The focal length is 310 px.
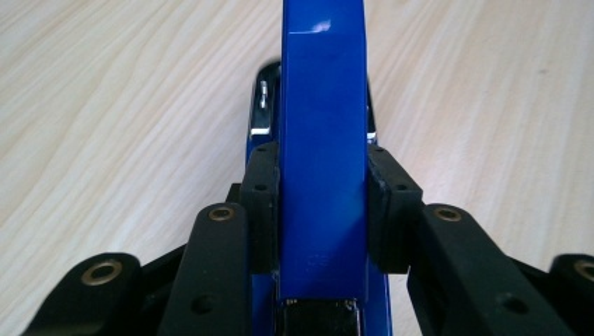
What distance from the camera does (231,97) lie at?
0.589 feet

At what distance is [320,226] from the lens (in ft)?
0.28

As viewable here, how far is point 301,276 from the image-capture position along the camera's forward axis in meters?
0.09

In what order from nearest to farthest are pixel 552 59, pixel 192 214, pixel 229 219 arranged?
pixel 229 219, pixel 192 214, pixel 552 59

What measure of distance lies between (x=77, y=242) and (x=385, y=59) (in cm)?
20.3

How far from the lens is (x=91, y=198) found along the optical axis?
15.2cm

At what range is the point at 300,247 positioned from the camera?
8.5 cm

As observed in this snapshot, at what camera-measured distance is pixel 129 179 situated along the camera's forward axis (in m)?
0.16

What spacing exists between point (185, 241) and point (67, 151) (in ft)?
0.27

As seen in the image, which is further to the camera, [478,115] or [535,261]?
[478,115]

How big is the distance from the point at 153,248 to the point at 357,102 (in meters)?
0.12

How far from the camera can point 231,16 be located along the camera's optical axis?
20.3 cm

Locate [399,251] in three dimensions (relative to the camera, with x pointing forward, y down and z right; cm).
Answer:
(8.0, 2.2, 2.7)

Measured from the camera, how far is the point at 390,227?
7.8cm

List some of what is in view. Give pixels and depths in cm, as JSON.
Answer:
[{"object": "stapler", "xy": [322, 140], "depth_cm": 8.7}]

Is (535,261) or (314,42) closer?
(314,42)

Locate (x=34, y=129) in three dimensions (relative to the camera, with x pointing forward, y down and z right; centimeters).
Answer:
(16.3, -2.1, -14.2)

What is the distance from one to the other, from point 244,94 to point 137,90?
2.43 inches
